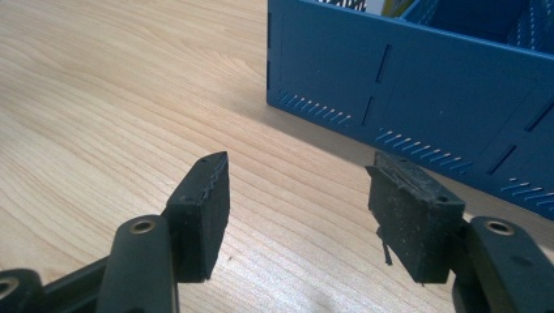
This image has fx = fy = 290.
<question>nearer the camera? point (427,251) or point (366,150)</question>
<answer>Point (427,251).</answer>
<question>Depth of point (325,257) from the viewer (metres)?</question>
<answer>0.151m.</answer>
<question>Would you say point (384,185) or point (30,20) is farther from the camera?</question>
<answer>Point (30,20).</answer>
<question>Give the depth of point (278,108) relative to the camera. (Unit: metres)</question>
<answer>0.242m.</answer>
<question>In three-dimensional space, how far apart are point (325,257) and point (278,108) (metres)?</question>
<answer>0.133m.</answer>
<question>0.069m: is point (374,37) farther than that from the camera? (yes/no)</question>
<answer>Yes.</answer>
